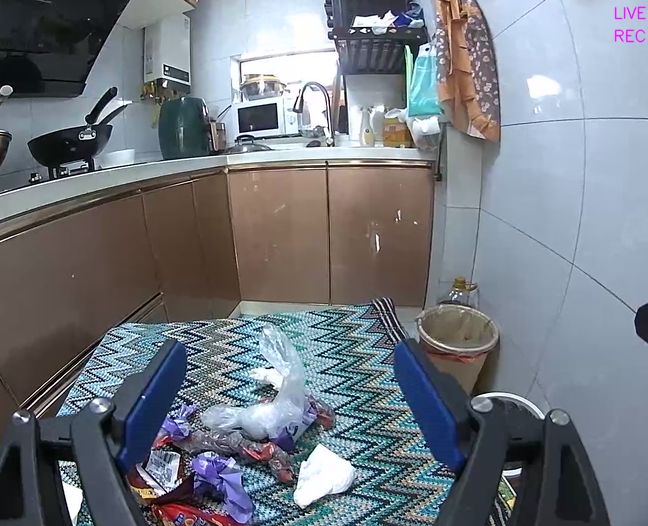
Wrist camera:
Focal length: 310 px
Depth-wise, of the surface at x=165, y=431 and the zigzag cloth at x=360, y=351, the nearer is the surface at x=165, y=431.
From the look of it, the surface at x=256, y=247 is 139.3 centimeters from the camera.
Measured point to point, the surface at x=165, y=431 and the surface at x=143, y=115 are 169.2 centimeters apart.
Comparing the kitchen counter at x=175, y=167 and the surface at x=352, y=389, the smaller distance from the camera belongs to the surface at x=352, y=389.
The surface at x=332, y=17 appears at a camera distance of 106.1 centimeters.
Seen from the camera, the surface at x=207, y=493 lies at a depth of 24.5 centimeters.
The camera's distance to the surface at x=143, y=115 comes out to 135.5 centimeters.
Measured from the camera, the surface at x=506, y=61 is 64.1 centimeters away.
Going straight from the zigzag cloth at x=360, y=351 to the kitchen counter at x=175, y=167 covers 79.5 centimeters.
